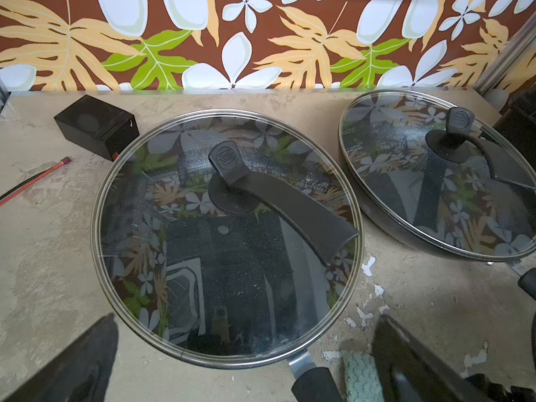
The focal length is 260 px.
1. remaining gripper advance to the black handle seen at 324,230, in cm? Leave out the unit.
10.0
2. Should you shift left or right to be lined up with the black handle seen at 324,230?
right
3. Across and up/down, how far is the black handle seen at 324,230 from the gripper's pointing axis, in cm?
right by 5.8 and down by 3.1
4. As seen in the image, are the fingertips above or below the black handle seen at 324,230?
below
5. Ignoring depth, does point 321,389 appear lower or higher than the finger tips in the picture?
lower
